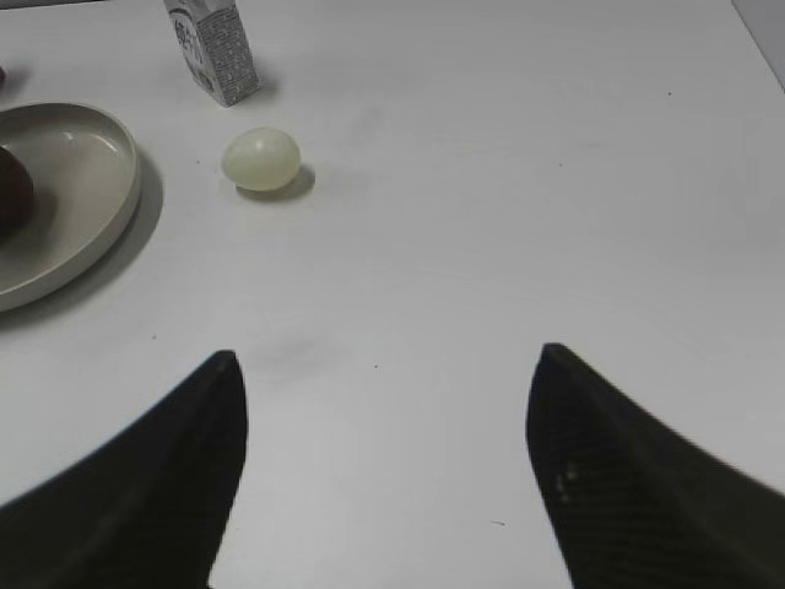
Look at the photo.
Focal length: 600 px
the apple at x=11, y=192 forward distance from tips along the approach axis (millimetres):
308
the apple at x=11, y=192 horizontal side vs hand:
left
